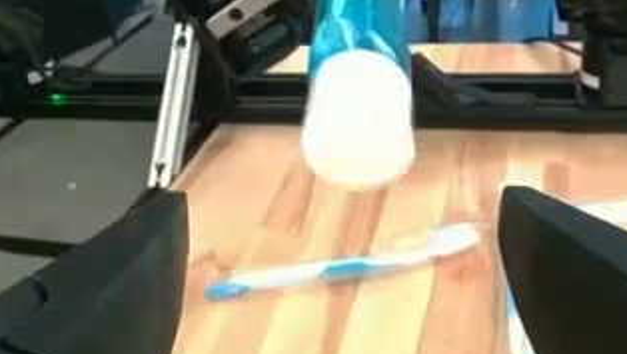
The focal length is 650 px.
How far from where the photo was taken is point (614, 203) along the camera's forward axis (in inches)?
17.91

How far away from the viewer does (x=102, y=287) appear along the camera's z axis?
7.3 centimetres

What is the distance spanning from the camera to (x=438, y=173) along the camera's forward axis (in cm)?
52.0

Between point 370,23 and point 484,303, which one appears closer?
point 370,23

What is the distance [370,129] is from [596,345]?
0.187 ft

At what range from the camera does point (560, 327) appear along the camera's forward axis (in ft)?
0.300

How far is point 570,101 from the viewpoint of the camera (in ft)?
1.814

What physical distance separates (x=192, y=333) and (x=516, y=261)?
1.113ft

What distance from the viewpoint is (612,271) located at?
78 millimetres

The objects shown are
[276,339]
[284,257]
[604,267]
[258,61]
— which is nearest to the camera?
[604,267]

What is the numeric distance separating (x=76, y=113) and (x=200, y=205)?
0.254 metres

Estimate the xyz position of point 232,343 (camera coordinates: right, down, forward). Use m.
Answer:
(-0.049, 0.099, 0.404)

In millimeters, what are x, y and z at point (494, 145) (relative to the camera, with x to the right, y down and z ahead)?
(149, -27, 542)

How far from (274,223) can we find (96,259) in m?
0.418

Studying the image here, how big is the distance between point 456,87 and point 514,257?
48.1cm

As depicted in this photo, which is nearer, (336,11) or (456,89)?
(336,11)

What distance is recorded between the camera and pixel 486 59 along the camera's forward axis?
661 millimetres

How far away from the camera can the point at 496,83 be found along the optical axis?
0.589 m

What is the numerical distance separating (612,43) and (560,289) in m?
0.477

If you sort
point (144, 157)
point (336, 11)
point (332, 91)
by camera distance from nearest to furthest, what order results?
point (332, 91), point (336, 11), point (144, 157)

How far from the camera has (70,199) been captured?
2114 millimetres

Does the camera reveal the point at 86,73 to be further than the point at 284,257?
Yes

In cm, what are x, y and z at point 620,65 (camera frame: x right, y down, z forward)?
(24.1, -8.8, 50.9)
